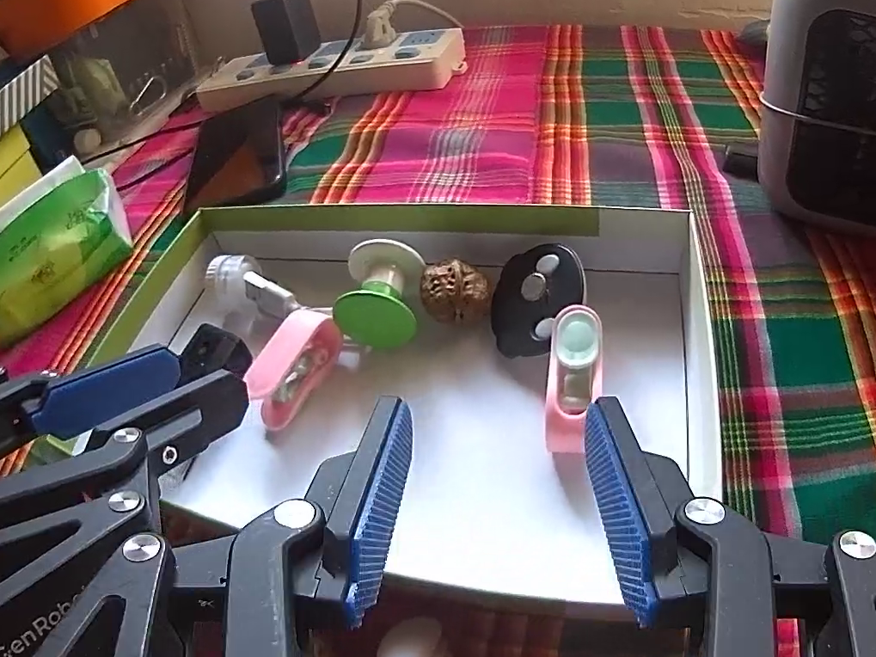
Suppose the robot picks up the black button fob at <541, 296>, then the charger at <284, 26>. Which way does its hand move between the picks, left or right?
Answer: left
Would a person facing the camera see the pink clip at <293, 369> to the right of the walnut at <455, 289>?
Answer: yes
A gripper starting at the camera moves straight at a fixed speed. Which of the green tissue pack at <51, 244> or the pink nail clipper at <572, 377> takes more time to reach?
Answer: the green tissue pack
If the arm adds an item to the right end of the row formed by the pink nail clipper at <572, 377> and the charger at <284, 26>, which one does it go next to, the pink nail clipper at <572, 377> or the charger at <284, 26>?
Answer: the pink nail clipper
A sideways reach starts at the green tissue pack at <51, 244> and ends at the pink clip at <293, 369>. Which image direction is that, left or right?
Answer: right
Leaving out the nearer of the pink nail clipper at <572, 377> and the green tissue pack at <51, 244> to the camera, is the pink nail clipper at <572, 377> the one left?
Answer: no
